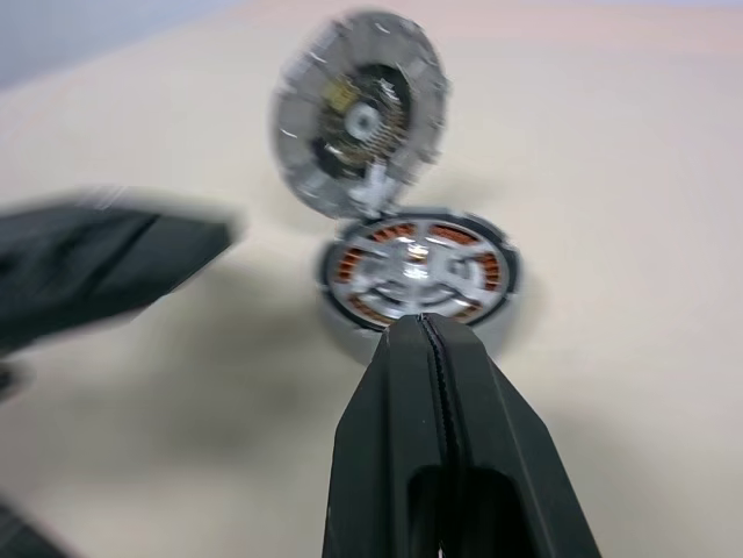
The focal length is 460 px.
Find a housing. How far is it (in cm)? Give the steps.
Pixel: (418, 277)
Opposite edges: (320, 290), (519, 277)
Size in pixels = √((519 − 320)² + (290 − 277)²) = 199 px
Real size ≈ 8.6 cm
Distance from the camera = focal length × real size ÷ size in pixels = 460 × 8.6 ÷ 199 = 19.9 cm
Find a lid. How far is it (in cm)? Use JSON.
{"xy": [359, 114], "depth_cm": 20.9}
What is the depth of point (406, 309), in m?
0.193
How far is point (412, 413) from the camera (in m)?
0.065
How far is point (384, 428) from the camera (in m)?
0.065
